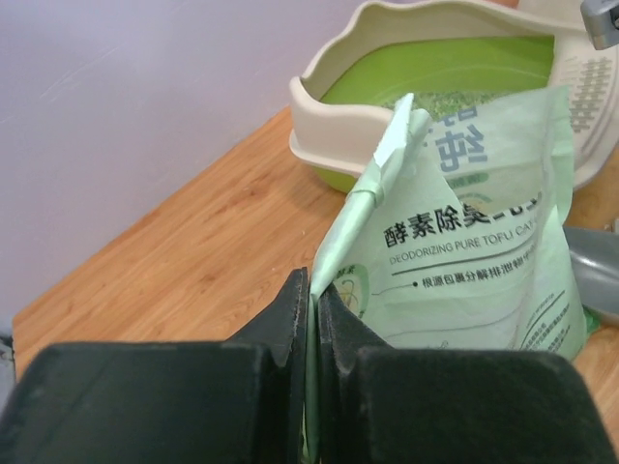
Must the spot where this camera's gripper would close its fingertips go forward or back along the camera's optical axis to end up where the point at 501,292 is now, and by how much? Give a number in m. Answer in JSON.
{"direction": "forward", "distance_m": 0.035}

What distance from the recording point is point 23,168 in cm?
53.5

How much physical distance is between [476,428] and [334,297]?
8.4cm

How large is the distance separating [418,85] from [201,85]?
35.7 centimetres

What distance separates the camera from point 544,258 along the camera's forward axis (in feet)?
0.636

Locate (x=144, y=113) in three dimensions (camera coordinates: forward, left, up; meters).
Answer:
(0.597, 0.272, 0.194)

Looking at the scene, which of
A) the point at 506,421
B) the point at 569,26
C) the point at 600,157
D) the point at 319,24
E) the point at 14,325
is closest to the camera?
the point at 506,421

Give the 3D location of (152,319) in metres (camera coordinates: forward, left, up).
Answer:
(0.506, 0.220, -0.113)

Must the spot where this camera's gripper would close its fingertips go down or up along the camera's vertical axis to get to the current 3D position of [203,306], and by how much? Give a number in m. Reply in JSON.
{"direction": "down", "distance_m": 0.074}

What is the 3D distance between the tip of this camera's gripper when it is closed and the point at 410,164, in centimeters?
6.2

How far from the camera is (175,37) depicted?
0.572 metres

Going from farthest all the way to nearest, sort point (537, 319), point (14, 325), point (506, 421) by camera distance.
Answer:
1. point (14, 325)
2. point (537, 319)
3. point (506, 421)

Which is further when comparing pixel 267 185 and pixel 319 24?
pixel 319 24

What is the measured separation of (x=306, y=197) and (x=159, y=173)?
28.3cm

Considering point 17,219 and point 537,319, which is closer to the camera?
point 537,319

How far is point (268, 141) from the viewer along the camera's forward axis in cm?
68.7

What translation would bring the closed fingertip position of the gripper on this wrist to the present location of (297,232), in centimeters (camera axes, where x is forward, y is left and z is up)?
(36.6, 2.4, 2.3)

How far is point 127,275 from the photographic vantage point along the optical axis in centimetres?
58.4

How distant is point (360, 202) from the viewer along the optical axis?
135mm

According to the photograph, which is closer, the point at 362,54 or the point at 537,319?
the point at 537,319

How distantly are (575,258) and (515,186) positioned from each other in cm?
23.3

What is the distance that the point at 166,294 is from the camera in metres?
0.528

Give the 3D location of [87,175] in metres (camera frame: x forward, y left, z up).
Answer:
(0.589, 0.359, 0.095)

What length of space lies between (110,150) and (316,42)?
1.385 ft

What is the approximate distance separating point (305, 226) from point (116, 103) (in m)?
0.346

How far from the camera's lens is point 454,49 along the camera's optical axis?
0.540m

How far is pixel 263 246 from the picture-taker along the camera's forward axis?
20.55 inches
